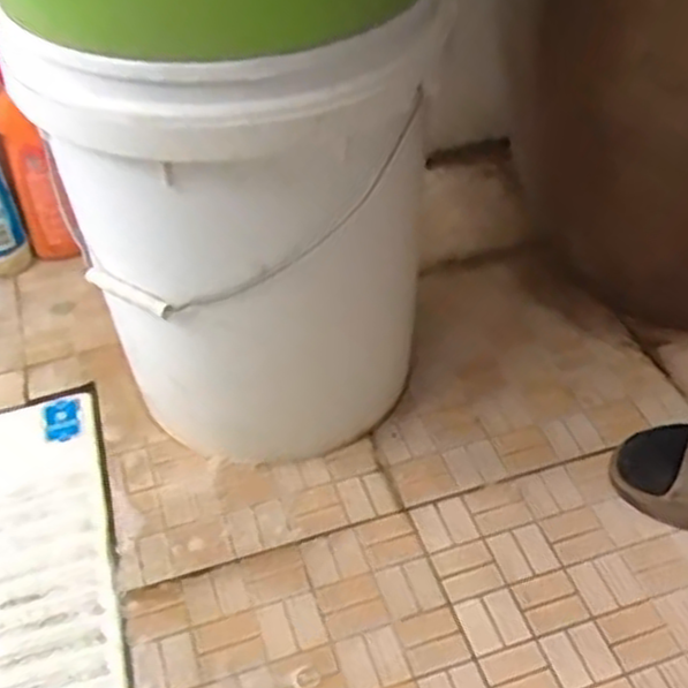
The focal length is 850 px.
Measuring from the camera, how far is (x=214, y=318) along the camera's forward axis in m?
0.623

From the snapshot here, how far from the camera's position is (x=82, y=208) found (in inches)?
23.27

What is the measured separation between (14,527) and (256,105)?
1.398 feet

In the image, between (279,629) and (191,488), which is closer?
(279,629)

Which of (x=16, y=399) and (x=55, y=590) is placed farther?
(x=16, y=399)

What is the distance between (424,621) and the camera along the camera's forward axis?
24.60 inches

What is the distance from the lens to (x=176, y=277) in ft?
1.977

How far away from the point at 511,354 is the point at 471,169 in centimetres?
26.0

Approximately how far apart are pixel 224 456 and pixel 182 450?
1.75 inches

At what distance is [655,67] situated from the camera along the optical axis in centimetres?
58.5

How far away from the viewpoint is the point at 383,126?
53.7 cm

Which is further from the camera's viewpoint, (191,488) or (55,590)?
(191,488)

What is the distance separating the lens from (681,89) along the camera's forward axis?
587mm

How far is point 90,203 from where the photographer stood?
0.580 m

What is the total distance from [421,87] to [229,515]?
37.3 cm

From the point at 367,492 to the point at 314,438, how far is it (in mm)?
68

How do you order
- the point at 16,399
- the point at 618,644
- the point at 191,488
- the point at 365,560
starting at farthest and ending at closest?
the point at 16,399 > the point at 191,488 > the point at 365,560 > the point at 618,644

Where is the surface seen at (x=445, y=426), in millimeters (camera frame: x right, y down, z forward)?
(94, 77, 776)

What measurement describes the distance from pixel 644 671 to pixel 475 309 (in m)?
0.412

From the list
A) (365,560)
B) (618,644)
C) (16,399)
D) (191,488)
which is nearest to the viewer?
(618,644)

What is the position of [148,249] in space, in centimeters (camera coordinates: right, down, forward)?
(-12.9, -6.1, 58.9)

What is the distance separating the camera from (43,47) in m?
0.539

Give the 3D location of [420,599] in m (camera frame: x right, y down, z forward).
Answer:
(0.059, 0.198, 0.640)
